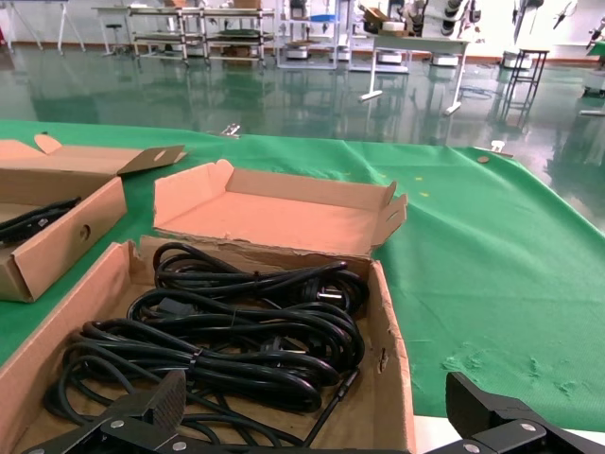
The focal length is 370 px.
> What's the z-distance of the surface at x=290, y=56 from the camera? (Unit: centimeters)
447.9 cm
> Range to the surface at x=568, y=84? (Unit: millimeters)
3926 mm
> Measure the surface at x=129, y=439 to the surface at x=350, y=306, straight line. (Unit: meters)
0.250 m
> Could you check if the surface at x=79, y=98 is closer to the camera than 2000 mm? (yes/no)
no
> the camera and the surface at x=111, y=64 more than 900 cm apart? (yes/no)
no
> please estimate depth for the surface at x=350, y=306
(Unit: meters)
0.326 m
